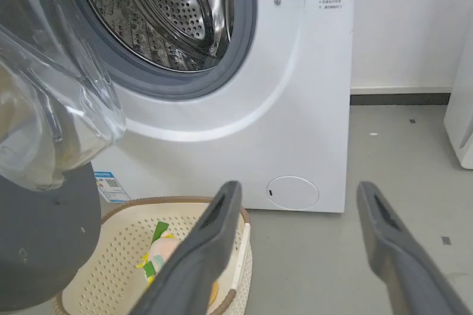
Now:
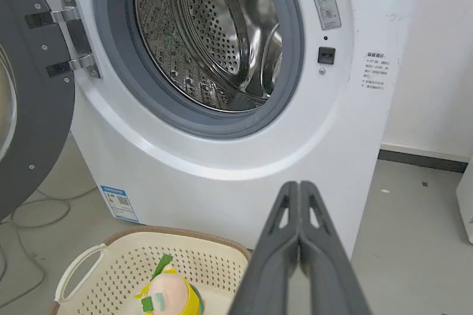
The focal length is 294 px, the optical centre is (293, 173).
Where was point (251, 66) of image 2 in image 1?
[218, 29]
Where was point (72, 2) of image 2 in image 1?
out of view
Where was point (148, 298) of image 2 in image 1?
[149, 263]
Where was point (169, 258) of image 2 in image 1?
[166, 225]
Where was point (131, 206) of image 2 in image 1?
[121, 187]
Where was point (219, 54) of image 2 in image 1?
[182, 21]
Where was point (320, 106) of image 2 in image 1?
[283, 41]
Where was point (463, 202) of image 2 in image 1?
[452, 131]
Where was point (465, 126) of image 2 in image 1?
[444, 55]
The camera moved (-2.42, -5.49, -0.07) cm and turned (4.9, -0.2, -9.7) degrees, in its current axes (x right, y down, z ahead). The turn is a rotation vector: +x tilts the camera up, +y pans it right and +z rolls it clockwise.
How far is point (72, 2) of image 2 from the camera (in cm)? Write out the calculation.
In image 1: out of view, so can't triangulate
Estimated depth ≈ 44.0 cm
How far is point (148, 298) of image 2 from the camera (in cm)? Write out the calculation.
In image 1: (149, 263)
Lens distortion: small
With the camera's turn undone = (149, 263) rotated by (-4.9, 0.2, 9.7) degrees = (131, 264)
Disparity in y = 264 - 298 = -34 px
Pixels from centre = 264 - 173 = 91 px
Depth = (focal length * move down - pixels from centre * move ahead) / disparity = (294 * (-5.49) - 91 * (-0.07)) / (-34) = (-1614.06 - (-6.37)) / (-34) = -1607.69 / (-34) = 47.3 cm
